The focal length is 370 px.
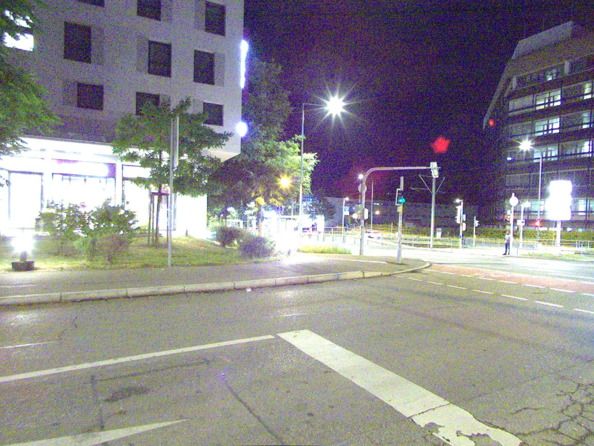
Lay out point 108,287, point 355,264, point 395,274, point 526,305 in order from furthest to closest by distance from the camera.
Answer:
point 355,264, point 395,274, point 526,305, point 108,287

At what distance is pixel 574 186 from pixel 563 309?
5732cm

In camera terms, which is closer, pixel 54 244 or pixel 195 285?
pixel 195 285

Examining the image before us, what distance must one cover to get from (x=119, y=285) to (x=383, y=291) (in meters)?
5.44

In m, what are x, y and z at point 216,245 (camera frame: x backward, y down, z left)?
(-16.42, 0.96, 3.65)

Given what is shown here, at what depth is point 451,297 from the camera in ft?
24.9

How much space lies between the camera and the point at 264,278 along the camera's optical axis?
8.50 metres

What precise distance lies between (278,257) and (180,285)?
16.8 feet

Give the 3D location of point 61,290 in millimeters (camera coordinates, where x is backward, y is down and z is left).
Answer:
(-6199, 1125, 4119)

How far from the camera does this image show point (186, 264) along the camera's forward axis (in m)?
9.50

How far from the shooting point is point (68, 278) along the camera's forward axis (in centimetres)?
702

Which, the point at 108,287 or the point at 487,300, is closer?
the point at 108,287

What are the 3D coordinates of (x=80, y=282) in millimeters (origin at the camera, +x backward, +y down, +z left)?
(-6854, 1091, 4169)

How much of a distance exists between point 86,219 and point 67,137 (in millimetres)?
6373

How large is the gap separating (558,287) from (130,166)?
19204 millimetres

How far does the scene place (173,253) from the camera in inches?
479

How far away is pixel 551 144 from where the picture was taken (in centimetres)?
5702

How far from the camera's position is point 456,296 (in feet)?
25.6

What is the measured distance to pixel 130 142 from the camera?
16644mm

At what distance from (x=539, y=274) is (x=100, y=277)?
12.8 m

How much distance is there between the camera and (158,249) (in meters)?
12.4

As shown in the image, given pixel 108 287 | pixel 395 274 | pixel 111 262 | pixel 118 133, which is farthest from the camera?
pixel 118 133

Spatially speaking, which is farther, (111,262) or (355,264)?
(355,264)
